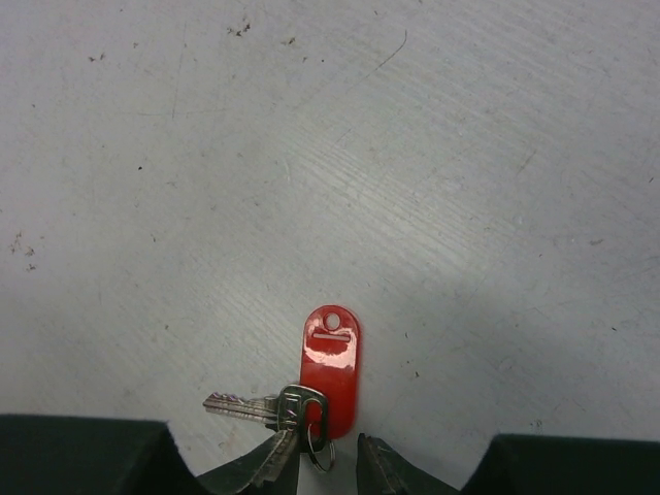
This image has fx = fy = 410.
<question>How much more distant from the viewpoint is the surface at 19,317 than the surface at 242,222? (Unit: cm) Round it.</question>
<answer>That's about 3 centimetres.</answer>
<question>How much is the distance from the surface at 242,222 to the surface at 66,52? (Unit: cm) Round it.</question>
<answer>Estimated: 14 centimetres.</answer>
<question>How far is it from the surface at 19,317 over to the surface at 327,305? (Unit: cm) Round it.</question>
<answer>16 centimetres or so.</answer>
